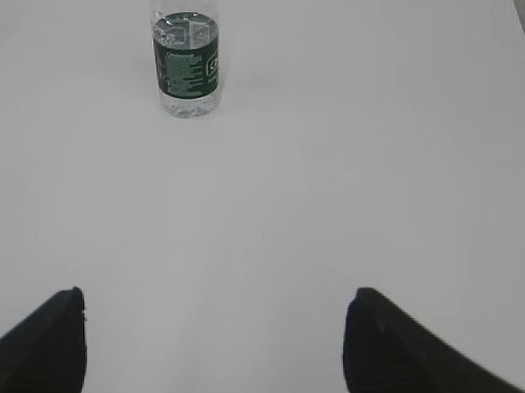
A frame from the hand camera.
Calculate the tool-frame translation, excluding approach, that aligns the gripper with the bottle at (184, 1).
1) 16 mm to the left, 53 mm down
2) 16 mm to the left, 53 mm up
2
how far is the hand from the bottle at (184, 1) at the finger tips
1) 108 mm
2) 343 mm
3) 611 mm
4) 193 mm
2
